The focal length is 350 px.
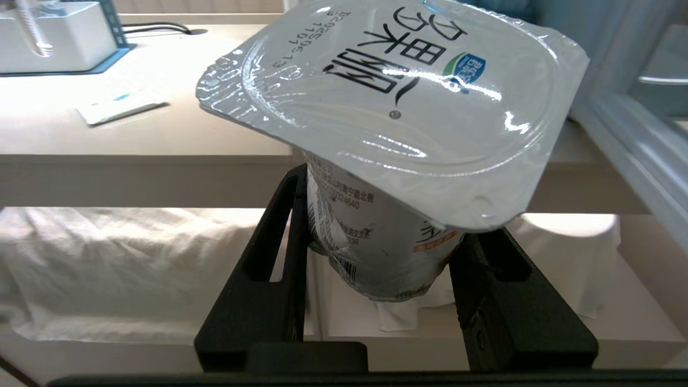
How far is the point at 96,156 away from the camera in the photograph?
0.47 metres

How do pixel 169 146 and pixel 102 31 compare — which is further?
pixel 102 31

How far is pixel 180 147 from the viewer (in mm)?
484

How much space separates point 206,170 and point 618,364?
1.04m

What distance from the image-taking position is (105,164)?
1.575 ft

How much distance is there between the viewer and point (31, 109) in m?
0.58

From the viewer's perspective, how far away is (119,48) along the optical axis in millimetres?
811

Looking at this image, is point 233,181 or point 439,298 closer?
point 233,181

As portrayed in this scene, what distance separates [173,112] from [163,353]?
1.993 ft

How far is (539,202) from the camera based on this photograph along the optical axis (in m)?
0.51

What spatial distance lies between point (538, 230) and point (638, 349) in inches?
17.12

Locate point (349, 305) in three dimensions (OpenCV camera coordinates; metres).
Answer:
(0.012, 0.270, 0.851)

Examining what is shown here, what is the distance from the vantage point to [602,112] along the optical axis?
454 millimetres

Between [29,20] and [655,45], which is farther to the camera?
[29,20]

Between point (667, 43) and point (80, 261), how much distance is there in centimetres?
110.5

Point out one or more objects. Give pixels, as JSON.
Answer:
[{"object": "small white plastic yogurt cup", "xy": [398, 97]}]

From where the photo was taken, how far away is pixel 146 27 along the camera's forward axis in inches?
36.73

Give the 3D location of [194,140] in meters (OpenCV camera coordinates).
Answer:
(-0.214, -0.078, 0.499)
